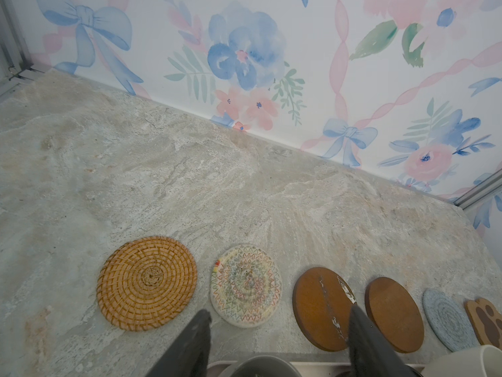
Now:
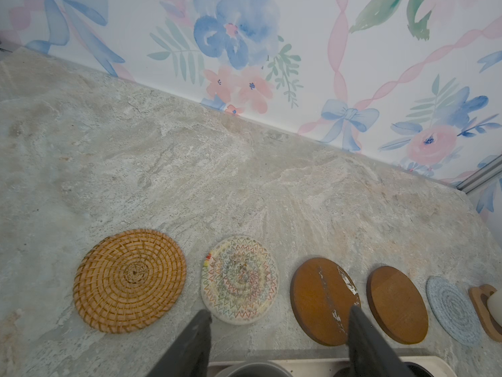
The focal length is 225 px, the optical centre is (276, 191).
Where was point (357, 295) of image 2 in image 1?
[356, 304]
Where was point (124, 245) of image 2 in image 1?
[141, 250]
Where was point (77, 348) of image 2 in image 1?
[99, 343]
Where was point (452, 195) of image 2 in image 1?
[449, 210]
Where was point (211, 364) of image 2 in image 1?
[216, 363]
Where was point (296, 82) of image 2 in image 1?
[299, 102]
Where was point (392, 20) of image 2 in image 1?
[389, 49]
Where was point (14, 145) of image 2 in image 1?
[46, 157]
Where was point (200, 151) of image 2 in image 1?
[210, 165]
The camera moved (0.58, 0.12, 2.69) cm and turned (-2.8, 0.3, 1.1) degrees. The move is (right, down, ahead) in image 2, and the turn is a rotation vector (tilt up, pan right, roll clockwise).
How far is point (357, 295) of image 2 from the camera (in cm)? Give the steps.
In image 1: (356, 304)
Lens distortion: small, but non-square pixels can throw off triangulation
Depth by eye ≈ 33.9 cm
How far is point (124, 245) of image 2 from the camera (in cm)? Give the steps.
In image 1: (141, 250)
Lens distortion: small
Corrected for the turn = (141, 250) rotated by (2.8, -0.3, -1.1) degrees = (142, 241)
Disparity in x = 142 - 124 = 18 px
Pixels from centre = 142 - 276 = -134 px
Depth = (focal length × move right - pixels from centre × move ahead) / disparity = (225 × 0.58 - (-134) × 2.69) / 18 = (130.5 - (-360.46)) / 18 = 490.96 / 18 = 27.3 cm
